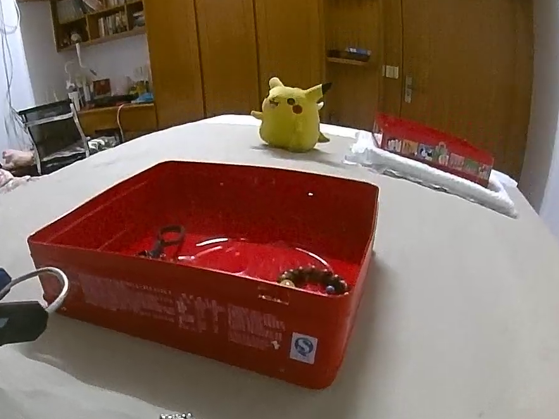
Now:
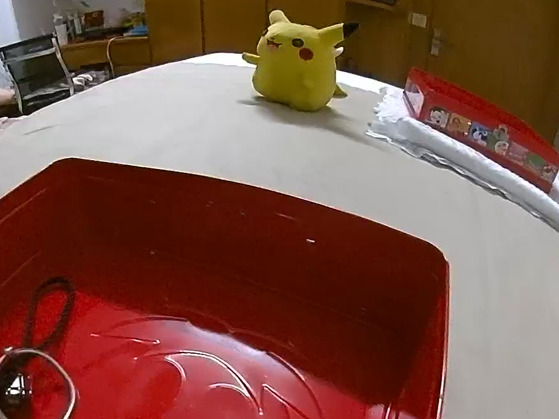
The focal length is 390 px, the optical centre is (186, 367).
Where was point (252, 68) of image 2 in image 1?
[258, 123]
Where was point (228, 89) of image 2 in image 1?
[239, 139]
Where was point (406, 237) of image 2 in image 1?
[356, 182]
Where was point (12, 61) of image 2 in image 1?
[31, 124]
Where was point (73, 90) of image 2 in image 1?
[88, 153]
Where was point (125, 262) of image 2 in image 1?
[205, 220]
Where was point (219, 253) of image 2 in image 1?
[261, 209]
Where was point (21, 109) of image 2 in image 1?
[40, 170]
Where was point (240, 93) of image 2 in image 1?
[250, 141]
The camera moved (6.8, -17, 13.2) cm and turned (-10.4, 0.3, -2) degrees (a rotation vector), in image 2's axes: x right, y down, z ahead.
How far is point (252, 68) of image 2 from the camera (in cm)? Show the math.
Same point in image 1: (258, 123)
Lens distortion: too large to triangulate
Estimated depth: about 66.0 cm
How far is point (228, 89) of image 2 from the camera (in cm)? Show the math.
Same point in image 1: (239, 139)
Lens distortion: too large to triangulate
Estimated depth: about 53.2 cm
